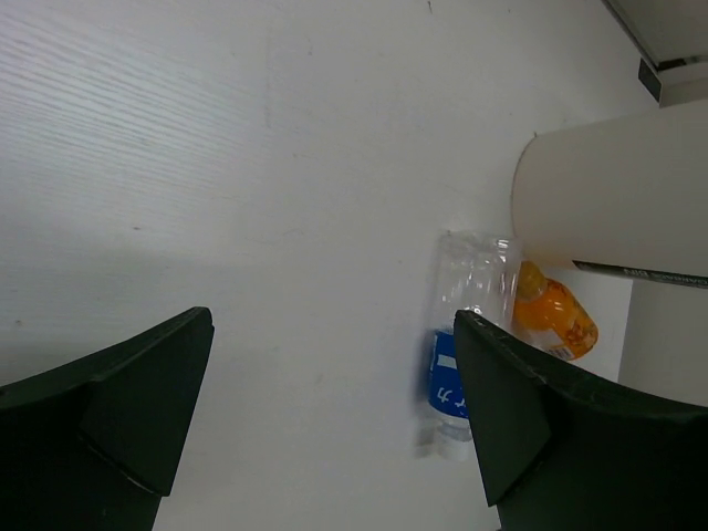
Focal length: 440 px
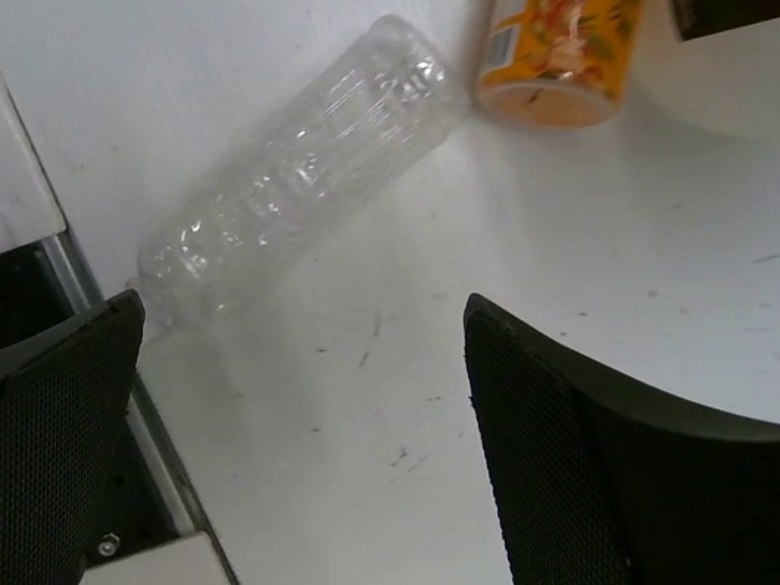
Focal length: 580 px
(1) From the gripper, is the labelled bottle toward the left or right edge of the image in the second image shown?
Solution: Right
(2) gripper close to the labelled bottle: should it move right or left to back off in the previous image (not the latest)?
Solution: Left
